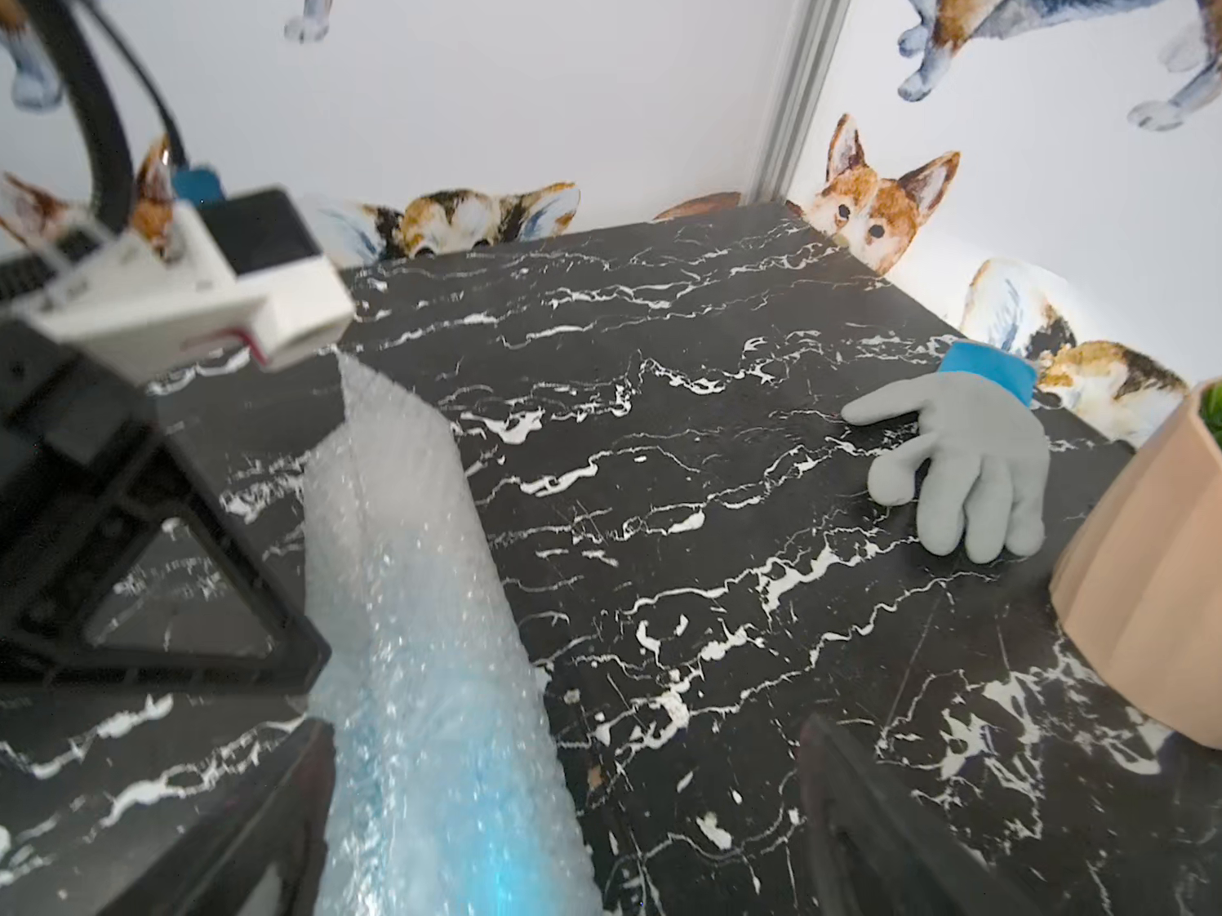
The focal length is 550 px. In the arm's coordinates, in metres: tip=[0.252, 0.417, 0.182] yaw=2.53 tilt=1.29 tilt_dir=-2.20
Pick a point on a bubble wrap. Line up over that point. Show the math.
Bubble wrap: pixel (452, 832)
Where the gripper would land: (555, 889)
Offset right in the picture ≈ -0.033 m
Offset up in the picture ≈ 0.012 m
Picture right, in the arm's axes = (cos(yaw), sin(yaw)) = (cos(2.53), sin(2.53)) = (-0.819, 0.574)
Picture up, in the arm's axes = (-sin(yaw), cos(yaw)) = (-0.574, -0.819)
Move = offset right × picture right + offset up × picture up = -0.033 × (-0.819, 0.574) + 0.012 × (-0.574, -0.819) = (0.020, -0.029) m
Target = tip + move = (0.252, 0.417) + (0.020, -0.029) = (0.272, 0.388) m
Distance to move = √(0.020² + (-0.029)²) = 0.035 m
Lined up before the move (within 0.02 m)? 0.035 ≥ 0.02, so no
